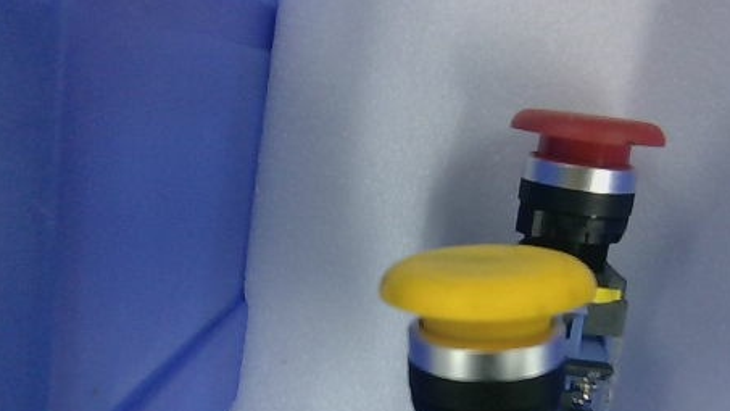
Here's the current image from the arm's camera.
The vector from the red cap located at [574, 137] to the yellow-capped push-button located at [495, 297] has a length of 3 inches.
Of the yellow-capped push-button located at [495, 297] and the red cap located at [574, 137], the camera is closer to the yellow-capped push-button.
